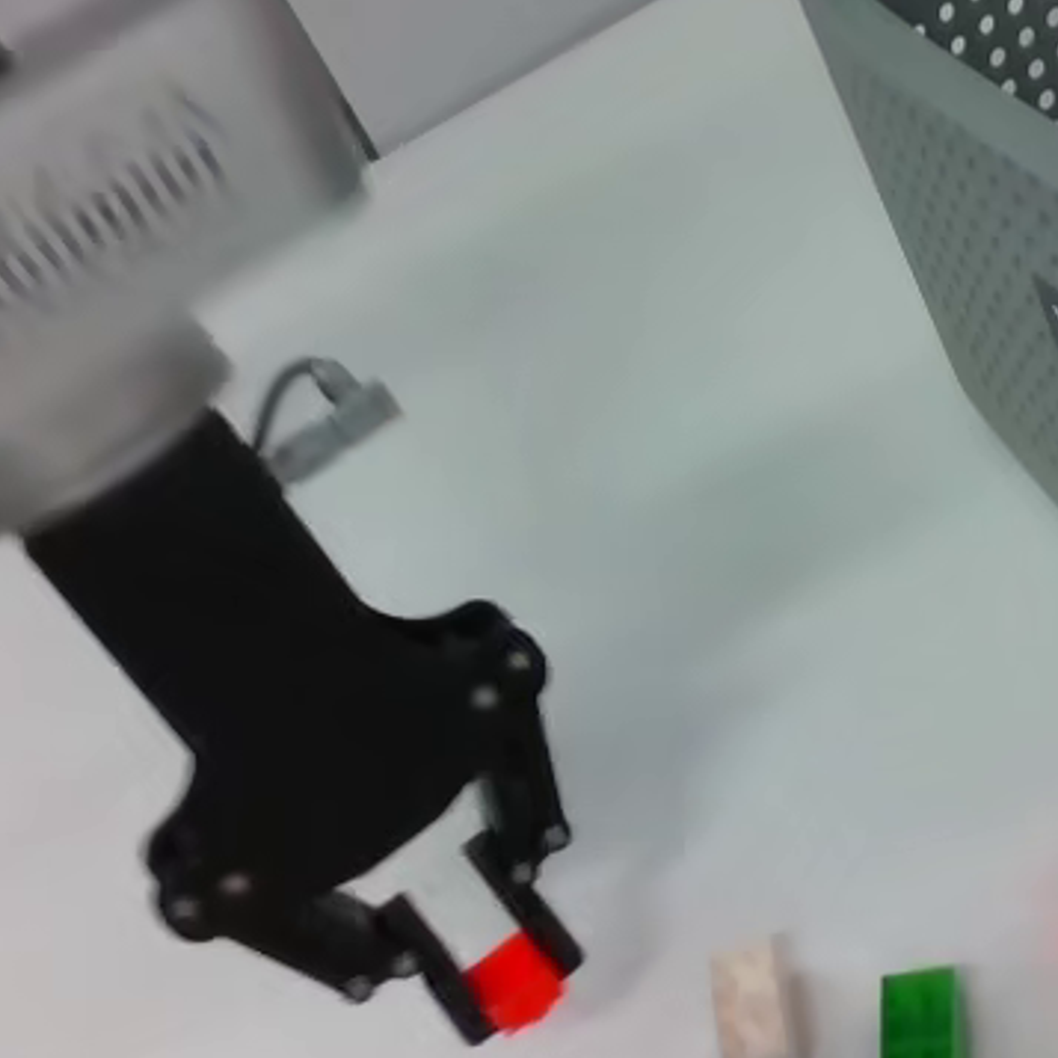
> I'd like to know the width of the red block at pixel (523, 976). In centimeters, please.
Around 1.8 cm, I'd say.
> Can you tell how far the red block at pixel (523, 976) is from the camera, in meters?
I'd say 0.394 m.
